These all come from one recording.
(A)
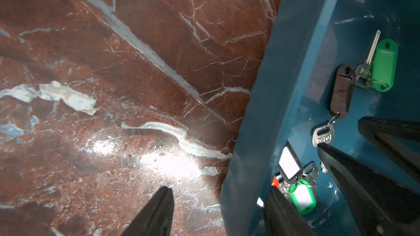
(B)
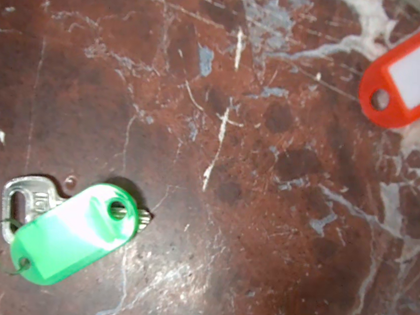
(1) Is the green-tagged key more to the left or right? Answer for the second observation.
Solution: left
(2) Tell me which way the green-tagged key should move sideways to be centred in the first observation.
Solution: left
